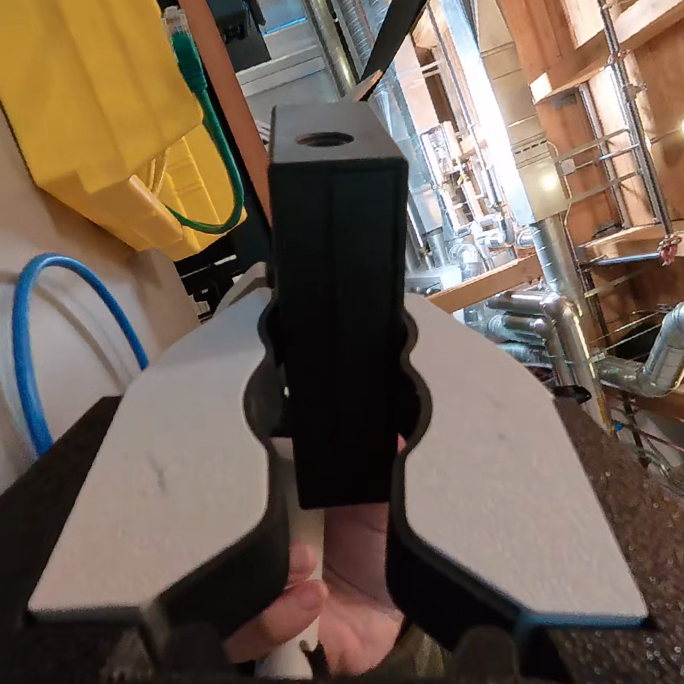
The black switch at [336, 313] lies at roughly 108 millimetres from the camera.
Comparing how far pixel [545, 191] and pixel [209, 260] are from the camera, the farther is pixel [545, 191].
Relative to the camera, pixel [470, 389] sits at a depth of 95 millimetres.
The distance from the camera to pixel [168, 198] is 502 millimetres.
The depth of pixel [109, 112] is 311 millimetres.
